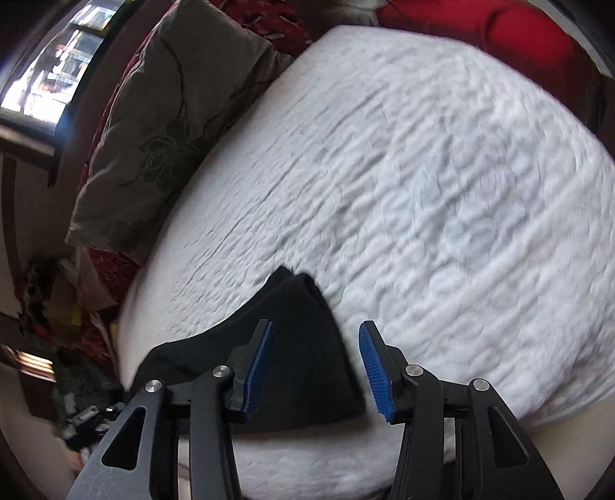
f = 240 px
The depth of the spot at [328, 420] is 13.8cm.
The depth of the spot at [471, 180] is 11.3cm.
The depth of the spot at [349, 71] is 20.2cm.
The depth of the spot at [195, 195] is 36.4cm.
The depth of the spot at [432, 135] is 13.3cm.
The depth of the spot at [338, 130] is 18.8cm.
